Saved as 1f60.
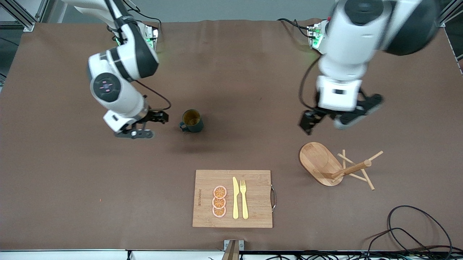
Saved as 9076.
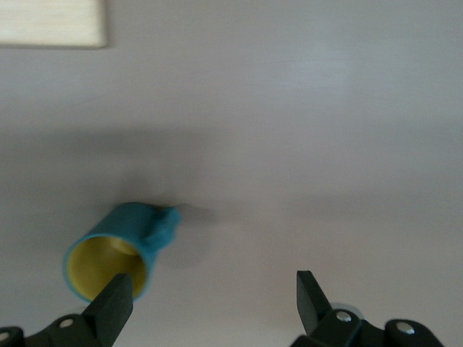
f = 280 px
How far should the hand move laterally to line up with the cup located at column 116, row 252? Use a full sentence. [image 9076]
The arm's lateral step to align the jaws with the cup located at column 116, row 252 is 12.4 cm left.
